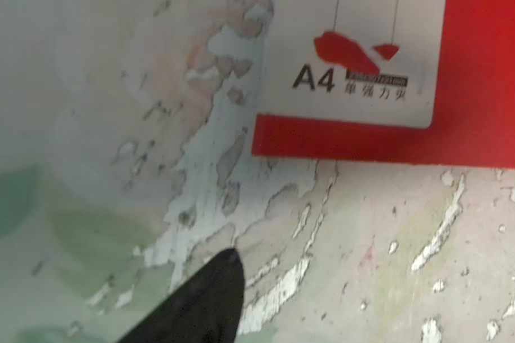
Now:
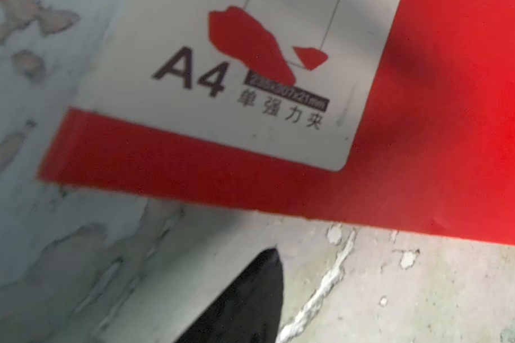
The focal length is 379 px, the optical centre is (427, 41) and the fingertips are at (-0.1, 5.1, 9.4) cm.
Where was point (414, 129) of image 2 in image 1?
[484, 86]
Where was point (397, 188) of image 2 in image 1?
[480, 135]
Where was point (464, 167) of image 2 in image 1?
out of view
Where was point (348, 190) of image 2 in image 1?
[437, 141]
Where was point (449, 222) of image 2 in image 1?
out of view
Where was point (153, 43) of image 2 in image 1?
[286, 66]
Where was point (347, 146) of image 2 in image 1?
[430, 108]
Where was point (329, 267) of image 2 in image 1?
[449, 203]
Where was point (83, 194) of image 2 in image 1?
[280, 166]
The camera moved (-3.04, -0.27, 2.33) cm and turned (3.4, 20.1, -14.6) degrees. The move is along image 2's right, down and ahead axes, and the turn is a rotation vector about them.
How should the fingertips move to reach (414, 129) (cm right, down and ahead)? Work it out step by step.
Match in image 1: (484, 86)
Lens distortion: small
With the camera's turn undone = (484, 86) rotated by (-3.4, -20.1, 14.6) degrees = (334, 106)
Shift in x = 334 - 414 = -80 px
Pixels from centre = 334 - 427 = -93 px
Depth = (focal length * move right - pixels from centre * move ahead) / shift = (379 * (-3.04) - (-93) * 2.33) / (-80) = (-1152.16 - (-216.69)) / (-80) = -935.47 / (-80) = 11.7 cm
Right of the camera ~ -0.4 cm
Down from the camera ~ 2.5 cm
Offset = (right, down, depth) - fingertips = (-0.4, 2.5, 11.7) - (-0.1, 5.1, 9.4) = (-0.3, -2.6, 2.3) cm
Would closing now pinch that exact spot? no
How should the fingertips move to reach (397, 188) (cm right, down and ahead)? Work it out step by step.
Match in image 1: (480, 135)
Lens distortion: small
With the camera's turn undone = (480, 135) rotated by (-3.4, -20.1, 14.6) degrees = (317, 155)
Shift in x = 317 - 397 = -80 px
Pixels from centre = 317 - 427 = -110 px
Depth = (focal length * move right - pixels from centre * move ahead) / shift = (379 * (-3.04) - (-110) * 2.33) / (-80) = (-1152.16 - (-256.3)) / (-80) = -895.86 / (-80) = 11.2 cm
Right of the camera ~ -0.9 cm
Down from the camera ~ 4.0 cm
Offset = (right, down, depth) - fingertips = (-0.9, 4.0, 11.2) - (-0.1, 5.1, 9.4) = (-0.8, -1.1, 1.8) cm
Would closing now pinch that exact spot? no
